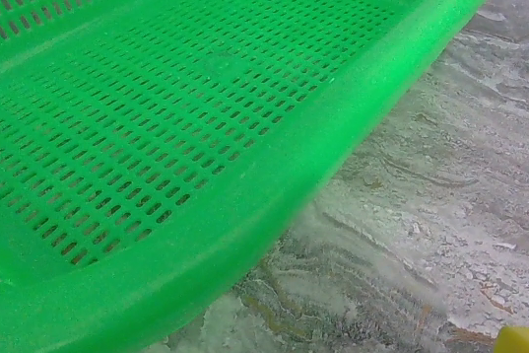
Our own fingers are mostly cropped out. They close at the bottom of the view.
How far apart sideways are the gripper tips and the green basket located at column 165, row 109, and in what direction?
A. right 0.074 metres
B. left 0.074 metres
B. left 0.074 metres
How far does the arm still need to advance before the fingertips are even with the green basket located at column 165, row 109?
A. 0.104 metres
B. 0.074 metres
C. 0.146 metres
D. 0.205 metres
C. 0.146 metres
